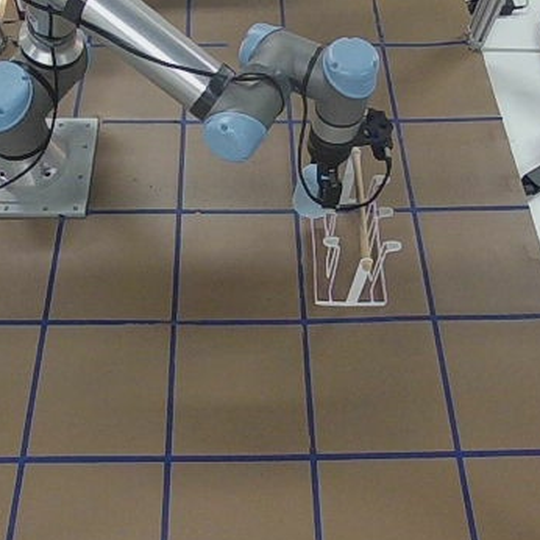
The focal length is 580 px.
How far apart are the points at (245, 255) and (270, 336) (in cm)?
17.3
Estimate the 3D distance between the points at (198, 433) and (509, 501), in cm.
50.6
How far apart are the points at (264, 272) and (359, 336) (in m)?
0.214
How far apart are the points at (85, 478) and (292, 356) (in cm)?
40.1
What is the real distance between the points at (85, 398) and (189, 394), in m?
0.182
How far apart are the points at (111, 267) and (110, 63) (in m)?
0.554
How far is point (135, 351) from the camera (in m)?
1.035
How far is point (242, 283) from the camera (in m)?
1.107
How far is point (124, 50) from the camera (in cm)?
72.7
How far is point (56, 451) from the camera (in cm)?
95.5
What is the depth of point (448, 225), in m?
1.160
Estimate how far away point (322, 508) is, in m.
0.908
